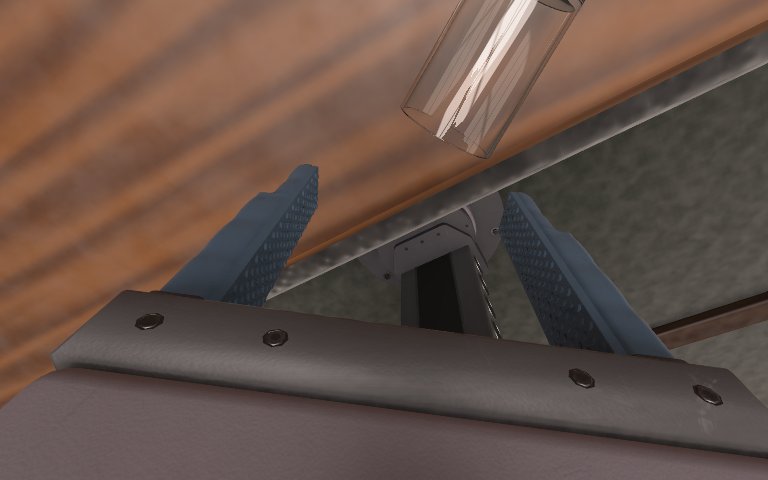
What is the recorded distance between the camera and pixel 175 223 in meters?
0.33

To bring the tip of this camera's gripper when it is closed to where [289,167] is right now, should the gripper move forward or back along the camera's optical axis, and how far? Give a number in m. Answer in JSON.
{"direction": "forward", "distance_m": 0.092}

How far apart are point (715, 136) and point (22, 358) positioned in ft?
4.88

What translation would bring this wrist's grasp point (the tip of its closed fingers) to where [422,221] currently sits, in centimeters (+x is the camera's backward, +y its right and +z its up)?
(-20.4, 2.7, -0.2)

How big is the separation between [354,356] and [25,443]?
0.05m

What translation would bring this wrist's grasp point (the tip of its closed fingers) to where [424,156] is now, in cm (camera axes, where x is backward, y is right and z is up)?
(-8.2, 1.6, 4.1)

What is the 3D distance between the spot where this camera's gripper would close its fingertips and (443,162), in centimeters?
9.7

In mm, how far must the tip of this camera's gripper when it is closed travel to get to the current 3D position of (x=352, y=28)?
126

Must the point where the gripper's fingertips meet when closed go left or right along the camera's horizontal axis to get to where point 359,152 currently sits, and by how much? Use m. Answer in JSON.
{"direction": "left", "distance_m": 0.033}

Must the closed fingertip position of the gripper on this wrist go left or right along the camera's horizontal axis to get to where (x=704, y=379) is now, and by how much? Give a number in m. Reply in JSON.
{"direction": "right", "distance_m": 0.049}

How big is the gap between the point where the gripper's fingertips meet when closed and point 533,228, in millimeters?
69

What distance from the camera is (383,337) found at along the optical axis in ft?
0.25

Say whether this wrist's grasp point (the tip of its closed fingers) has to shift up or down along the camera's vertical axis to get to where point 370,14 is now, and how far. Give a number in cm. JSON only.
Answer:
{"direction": "up", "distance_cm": 12.1}

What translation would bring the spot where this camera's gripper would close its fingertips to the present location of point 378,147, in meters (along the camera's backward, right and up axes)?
(-0.080, -0.019, 0.047)

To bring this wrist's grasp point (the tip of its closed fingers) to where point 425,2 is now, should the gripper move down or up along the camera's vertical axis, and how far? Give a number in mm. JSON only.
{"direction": "up", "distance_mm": 126}

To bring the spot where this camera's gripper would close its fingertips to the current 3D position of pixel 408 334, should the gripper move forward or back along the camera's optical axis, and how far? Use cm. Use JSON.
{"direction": "back", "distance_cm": 12.9}

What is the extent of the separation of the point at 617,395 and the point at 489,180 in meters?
0.33

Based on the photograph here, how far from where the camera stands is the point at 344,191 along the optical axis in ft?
1.01

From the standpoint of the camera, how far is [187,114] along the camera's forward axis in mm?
280

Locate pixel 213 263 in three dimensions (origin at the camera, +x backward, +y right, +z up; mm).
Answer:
(-110, -49, -7)
